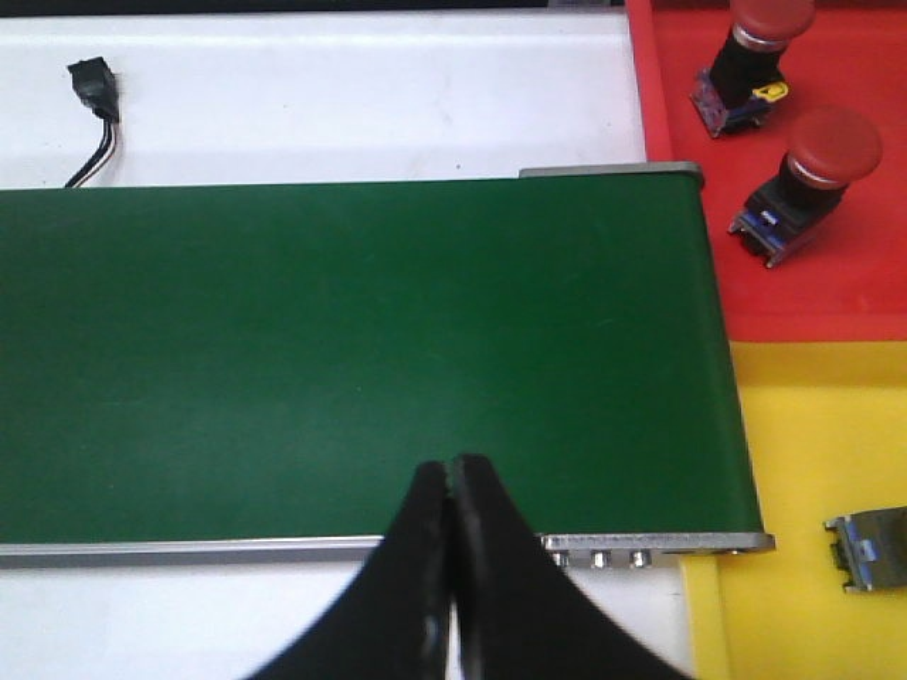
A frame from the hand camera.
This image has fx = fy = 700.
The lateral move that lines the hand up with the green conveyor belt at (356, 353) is 4 centimetres left.
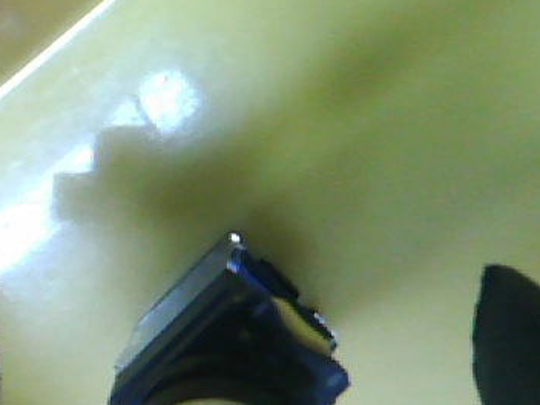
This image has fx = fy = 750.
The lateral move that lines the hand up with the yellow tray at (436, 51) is 4 centimetres right.
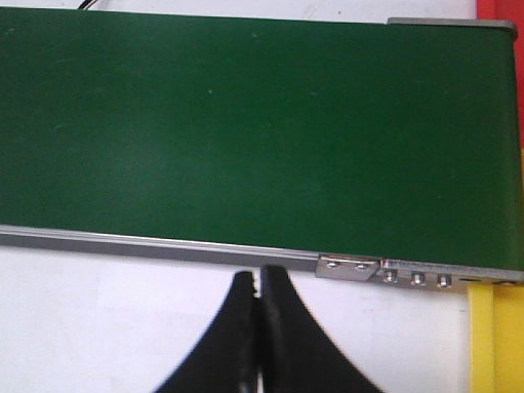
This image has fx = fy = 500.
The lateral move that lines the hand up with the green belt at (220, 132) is 3 centimetres left.
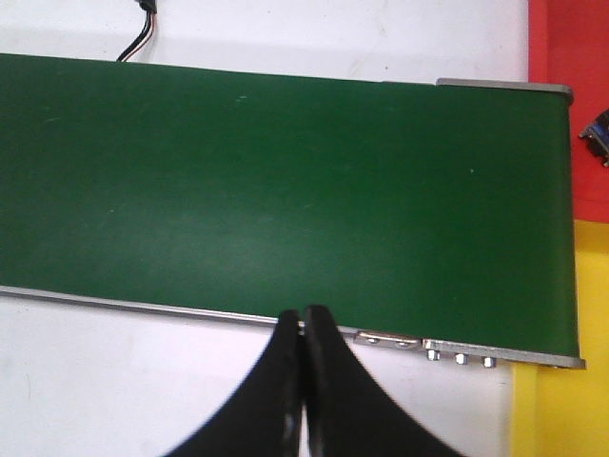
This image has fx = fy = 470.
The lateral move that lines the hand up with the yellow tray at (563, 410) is 16 centimetres right.
